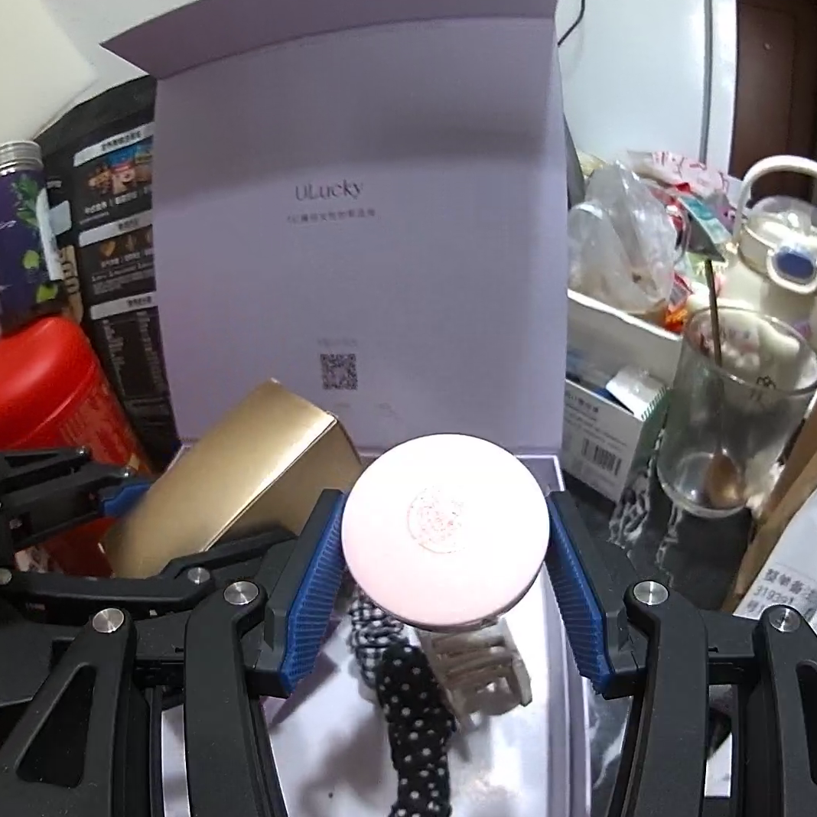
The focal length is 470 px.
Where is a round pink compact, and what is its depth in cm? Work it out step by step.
Position in the image: (445, 522)
Endpoints: (342, 532), (548, 532)
Size in the image = 548 - 342 = 206 px
Actual size ≈ 4.8 cm
Depth = focal length × actual size / size in the image = 470 × 4.8 / 206 = 11.0 cm
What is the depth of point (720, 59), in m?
0.557
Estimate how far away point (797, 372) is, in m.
0.242
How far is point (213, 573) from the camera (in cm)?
12.5
